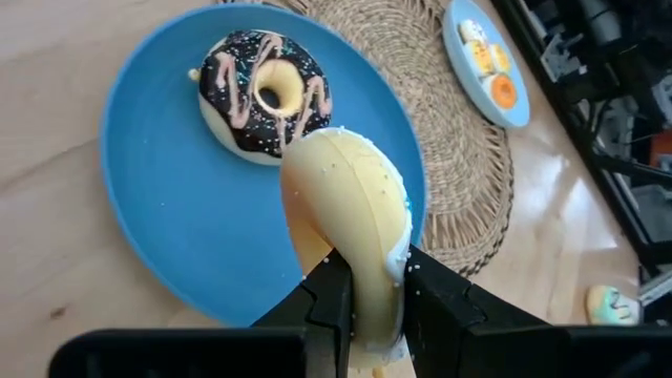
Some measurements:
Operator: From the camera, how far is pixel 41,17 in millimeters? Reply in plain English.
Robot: Around 169 mm.
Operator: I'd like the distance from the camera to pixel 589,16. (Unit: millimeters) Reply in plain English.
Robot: The camera is 762 mm from pixel 589,16.
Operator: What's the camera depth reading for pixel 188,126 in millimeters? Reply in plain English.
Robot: Maybe 181 mm.
